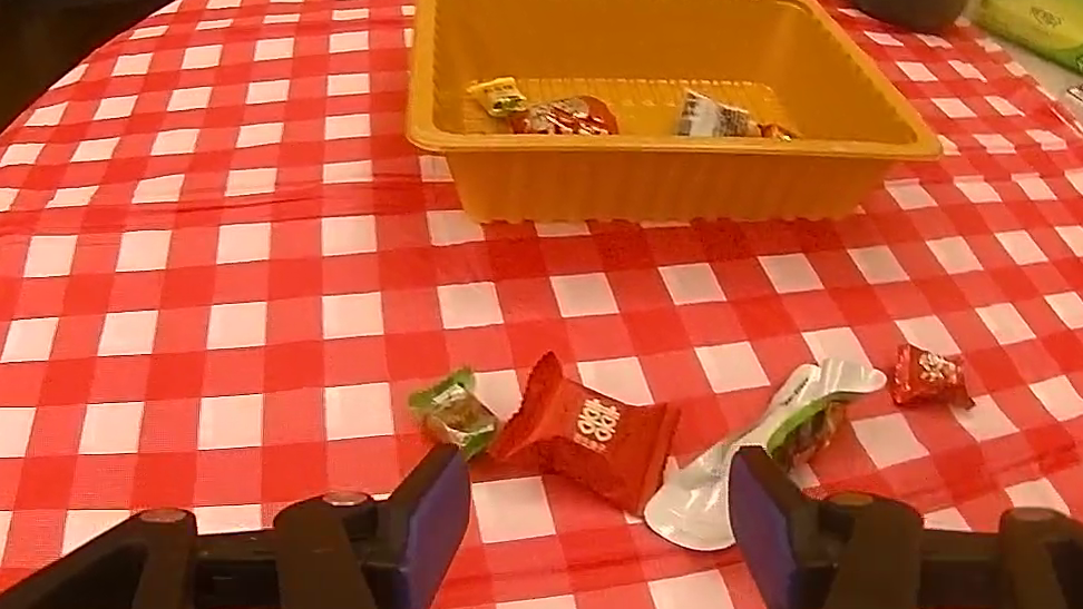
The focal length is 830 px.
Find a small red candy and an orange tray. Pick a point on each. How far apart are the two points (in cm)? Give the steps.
Small red candy: pixel (577, 432), depth ≈ 30.3 cm
Orange tray: pixel (633, 46), depth ≈ 55.3 cm
Gap across the image ≈ 21.1 cm
Depth gap = 55.3 - 30.3 = 25.0 cm
Total distance = sqrt(gap across the image^2 + depth gap^2) = sqrt(21.1^2 + 25.0^2) = 32.7 cm
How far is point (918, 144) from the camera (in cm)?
41.5
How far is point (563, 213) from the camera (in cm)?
42.8
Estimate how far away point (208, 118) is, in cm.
48.5
